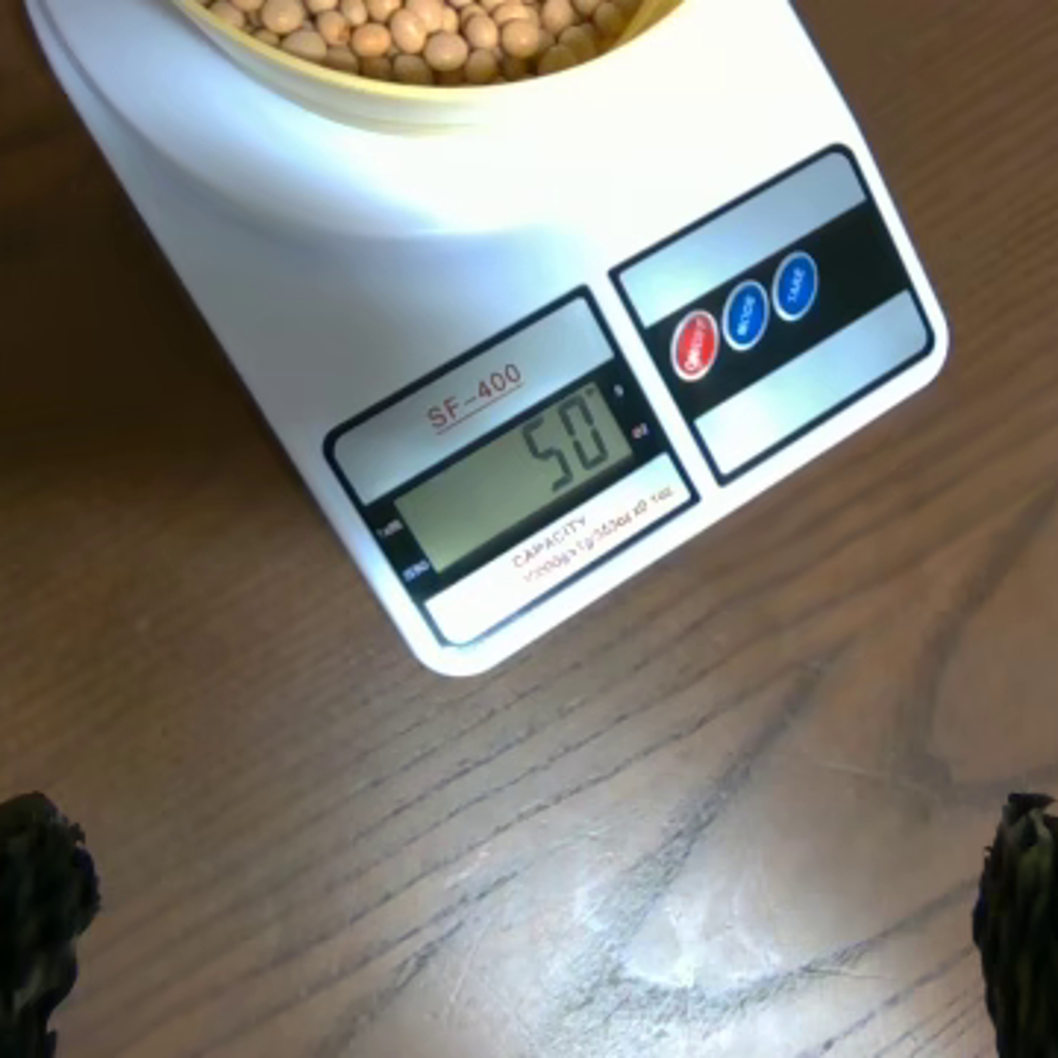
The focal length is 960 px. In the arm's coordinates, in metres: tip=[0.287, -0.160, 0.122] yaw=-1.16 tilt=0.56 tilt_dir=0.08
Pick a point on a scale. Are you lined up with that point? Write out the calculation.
Scale: pixel (568, 265)
Going straight down, the gripper lands at: (432, 711)
Offset right in the picture: about 0.026 m
Offset up in the picture: about 0.099 m
Picture right, in the arm's axes = (cos(yaw), sin(yaw)) = (cos(-1.16), sin(-1.16)) = (0.399, -0.917)
Picture up, in the arm's axes = (-sin(yaw), cos(yaw)) = (0.917, 0.399)
Move = offset right * picture right + offset up * picture up = 0.026 * (0.399, -0.917) + 0.099 * (0.917, 0.399) = (0.101, 0.016) m
New position = tip + move = (0.287, -0.160) + (0.101, 0.016) = (0.388, -0.144) m
Distance to move = sqrt(0.101^2 + 0.016^2) = 0.102 m
Lined up (within 0.02 m)? 0.102 >= 0.02, so no
